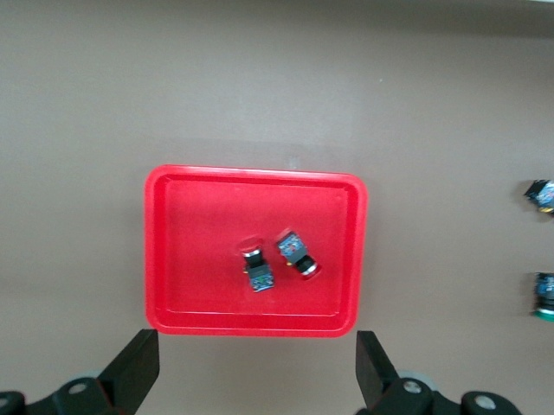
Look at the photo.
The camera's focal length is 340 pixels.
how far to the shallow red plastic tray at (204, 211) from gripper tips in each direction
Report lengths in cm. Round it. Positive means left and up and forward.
(+11, +3, +37)
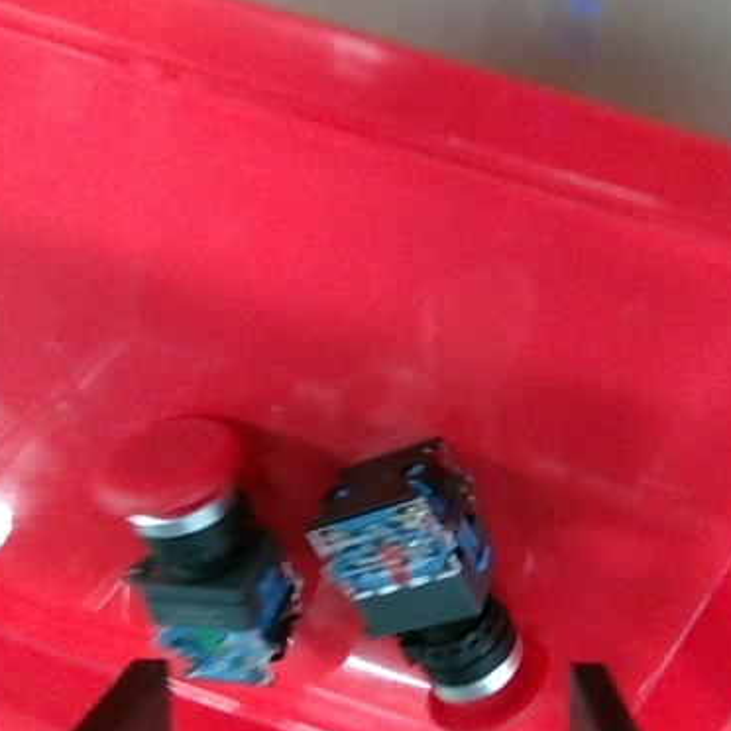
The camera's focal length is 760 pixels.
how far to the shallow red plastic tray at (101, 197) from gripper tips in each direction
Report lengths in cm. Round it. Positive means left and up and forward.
(+7, +11, +4)
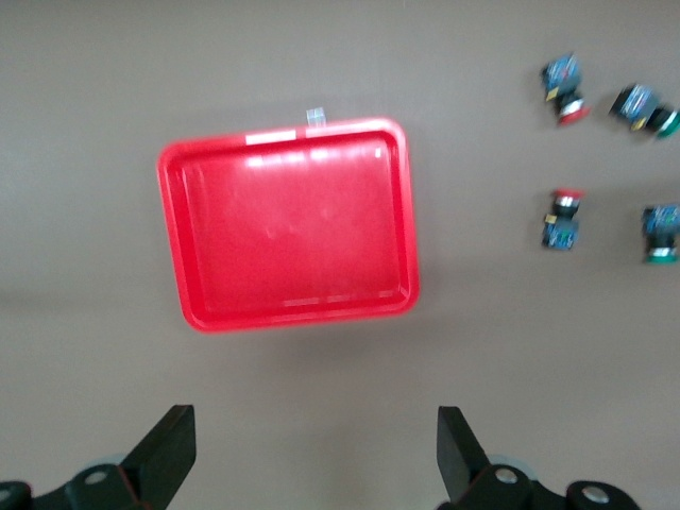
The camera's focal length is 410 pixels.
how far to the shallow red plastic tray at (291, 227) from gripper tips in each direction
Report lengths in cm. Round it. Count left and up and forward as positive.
(+6, +7, +42)
